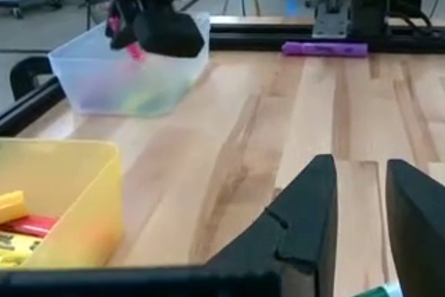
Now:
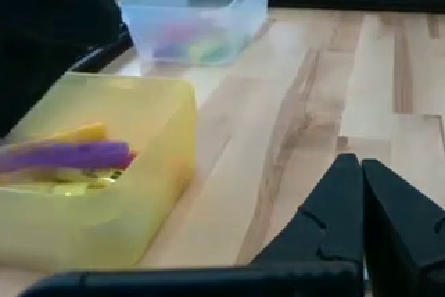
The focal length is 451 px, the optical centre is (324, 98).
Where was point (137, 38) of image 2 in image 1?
[69, 90]
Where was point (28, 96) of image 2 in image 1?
moved
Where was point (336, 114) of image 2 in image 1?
[272, 164]
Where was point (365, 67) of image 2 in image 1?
[305, 112]
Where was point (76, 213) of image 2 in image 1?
out of view
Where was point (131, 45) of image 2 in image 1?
[62, 97]
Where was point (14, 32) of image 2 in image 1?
moved
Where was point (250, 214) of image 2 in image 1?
hidden
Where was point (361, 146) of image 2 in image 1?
hidden
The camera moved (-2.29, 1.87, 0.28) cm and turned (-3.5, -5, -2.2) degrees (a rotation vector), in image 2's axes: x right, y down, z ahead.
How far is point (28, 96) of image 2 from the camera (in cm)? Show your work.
Match in image 1: it moved, so can't triangulate
Depth by eye ≈ 25.9 cm
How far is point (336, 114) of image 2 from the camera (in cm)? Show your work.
Match in image 1: (272, 164)
Lens distortion: small
With the camera's turn undone = (272, 164) rotated by (3.5, 5, 2.2) degrees = (310, 134)
Disparity in x = 310 - 336 = -26 px
Pixels from centre = 310 - 324 = -14 px
Depth = (focal length · move right - pixels from centre · move ahead) / disparity = (451 · (-2.29) - (-14) · 0.28) / (-26) = (-1032.79 - (-3.92)) / (-26) = -1028.87 / (-26) = 39.6 cm
